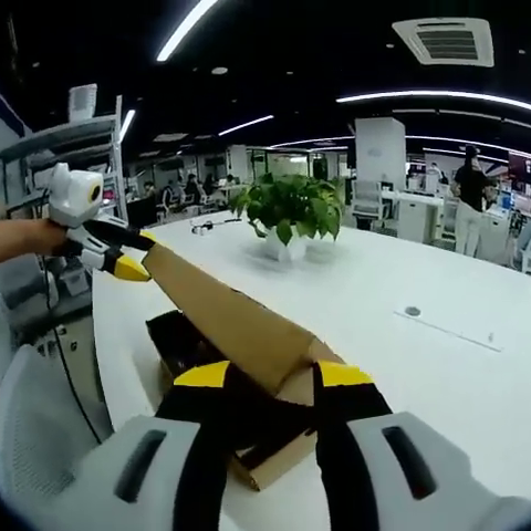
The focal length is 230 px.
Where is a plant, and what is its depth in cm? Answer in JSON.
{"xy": [293, 211], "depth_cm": 68.5}
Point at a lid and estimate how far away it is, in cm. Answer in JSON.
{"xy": [221, 311], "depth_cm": 14.2}
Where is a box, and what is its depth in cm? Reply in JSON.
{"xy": [184, 344], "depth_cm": 37.0}
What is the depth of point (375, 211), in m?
3.06
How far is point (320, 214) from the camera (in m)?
0.67
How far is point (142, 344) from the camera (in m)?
0.41
